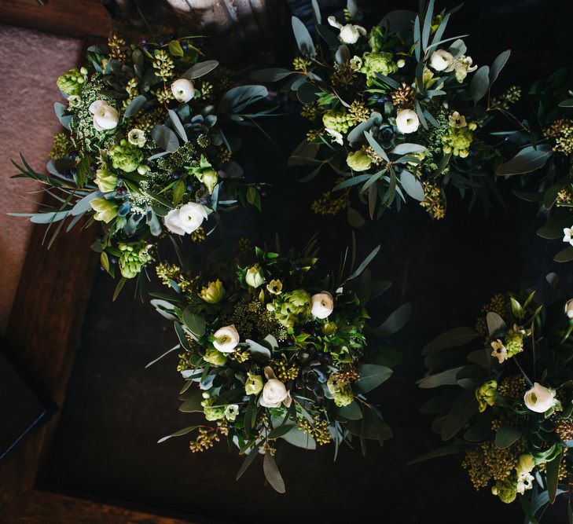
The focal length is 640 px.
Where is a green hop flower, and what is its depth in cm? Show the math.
Location: (291, 308)
Opposite edges: (269, 310), (310, 302)
Size in pixels = √((310 - 269)² + (310 - 302)²) = 42 px
Real size ≈ 4.9 cm
Distance from the camera = focal length · real size / size in pixels = 640 · 4.9 / 42 = 74.7 cm
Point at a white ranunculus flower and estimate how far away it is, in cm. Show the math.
Location: (185, 218)
Opposite edges: (165, 226), (206, 210)
Size in pixels = √((206 - 165)² + (226 - 210)²) = 44 px
Real size ≈ 5.5 cm
Distance from the camera = focal length · real size / size in pixels = 640 · 5.5 / 44 = 80.0 cm
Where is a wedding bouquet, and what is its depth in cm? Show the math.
Location: (144, 147)
Opposite edges: (94, 248), (200, 50)
Size in pixels = √((200 - 94)² + (248 - 50)²) = 225 px
Real size ≈ 28.7 cm
Distance from the camera = focal length · real size / size in pixels = 640 · 28.7 / 225 = 81.6 cm
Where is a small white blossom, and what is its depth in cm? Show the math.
Location: (347, 31)
Opposite edges: (328, 22), (363, 35)
Size in pixels = √((363 - 328)² + (35 - 22)²) = 37 px
Real size ≈ 4.7 cm
Distance from the camera = focal length · real size / size in pixels = 640 · 4.7 / 37 = 81.3 cm
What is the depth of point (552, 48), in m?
0.937
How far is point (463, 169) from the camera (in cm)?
87.0
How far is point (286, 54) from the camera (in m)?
0.998
